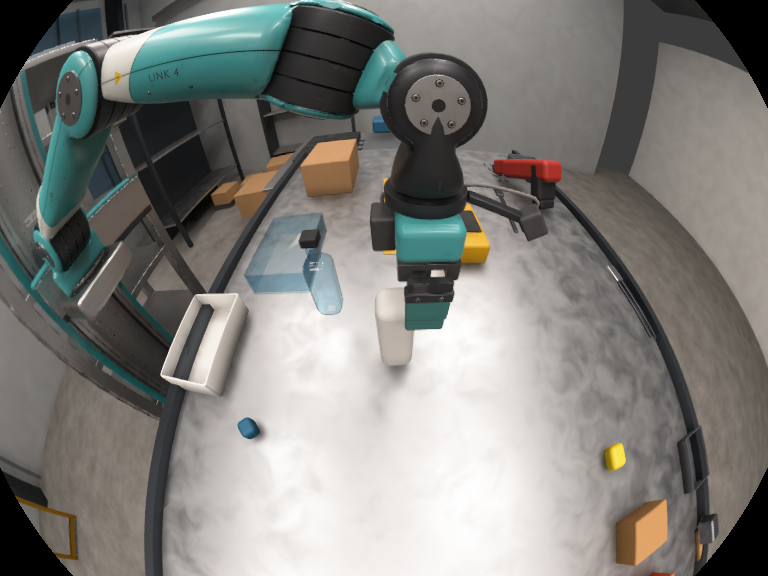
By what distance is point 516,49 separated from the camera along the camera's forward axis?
1.994m

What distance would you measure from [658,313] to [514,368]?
239.7cm

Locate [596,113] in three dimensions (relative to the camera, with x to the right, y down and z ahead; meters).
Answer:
(3.429, -2.816, 2.393)

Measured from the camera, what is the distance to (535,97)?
248.4 cm

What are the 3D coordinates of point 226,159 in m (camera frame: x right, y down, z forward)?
(-2.548, -2.079, 3.222)

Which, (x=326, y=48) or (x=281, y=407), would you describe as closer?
(x=326, y=48)

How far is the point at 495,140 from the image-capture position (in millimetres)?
3103

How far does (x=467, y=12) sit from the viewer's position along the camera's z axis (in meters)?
1.703

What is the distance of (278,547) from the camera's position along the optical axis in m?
0.203

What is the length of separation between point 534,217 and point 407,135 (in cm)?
12.6

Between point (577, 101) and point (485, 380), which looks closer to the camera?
point (485, 380)

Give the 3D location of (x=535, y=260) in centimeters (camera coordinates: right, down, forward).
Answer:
(37.4, -6.8, 55.2)

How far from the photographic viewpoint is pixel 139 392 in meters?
0.532

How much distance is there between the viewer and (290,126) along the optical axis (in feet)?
9.746

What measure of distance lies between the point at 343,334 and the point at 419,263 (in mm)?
285

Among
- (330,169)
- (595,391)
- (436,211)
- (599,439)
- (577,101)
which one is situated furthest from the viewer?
(577,101)

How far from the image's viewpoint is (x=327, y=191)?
79.1cm

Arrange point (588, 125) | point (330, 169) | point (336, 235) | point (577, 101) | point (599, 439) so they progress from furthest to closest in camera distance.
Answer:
point (588, 125), point (577, 101), point (330, 169), point (336, 235), point (599, 439)

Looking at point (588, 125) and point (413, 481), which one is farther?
point (588, 125)

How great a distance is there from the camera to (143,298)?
1729 millimetres

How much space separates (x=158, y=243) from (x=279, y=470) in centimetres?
80.2

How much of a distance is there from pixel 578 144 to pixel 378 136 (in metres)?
3.696

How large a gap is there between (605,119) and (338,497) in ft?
17.400
